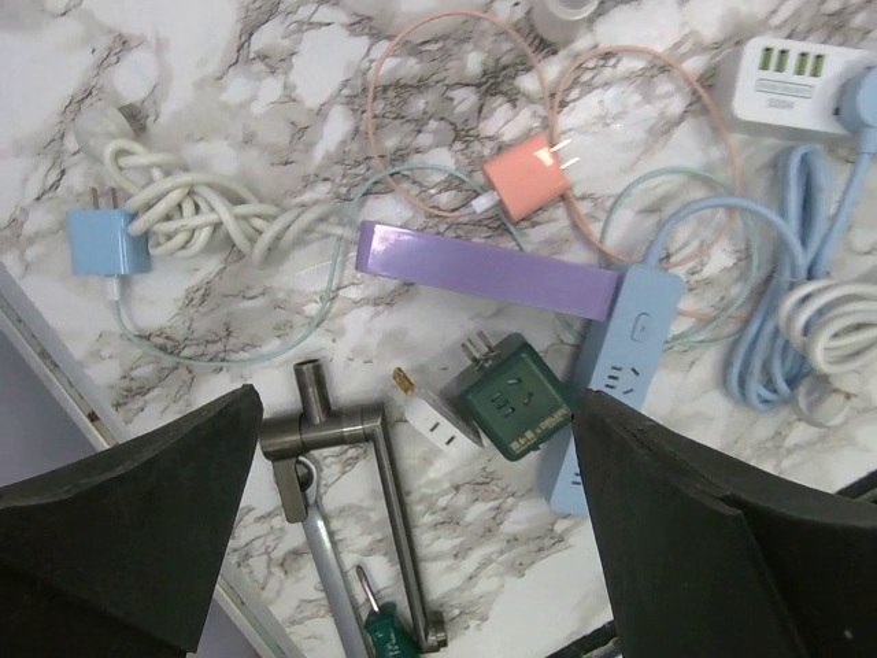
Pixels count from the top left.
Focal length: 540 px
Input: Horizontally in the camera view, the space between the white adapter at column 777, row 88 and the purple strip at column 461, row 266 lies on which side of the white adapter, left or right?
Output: left
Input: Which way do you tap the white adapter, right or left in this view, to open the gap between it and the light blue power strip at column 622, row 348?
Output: right
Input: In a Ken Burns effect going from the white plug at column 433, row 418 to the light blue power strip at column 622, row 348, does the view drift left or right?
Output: right
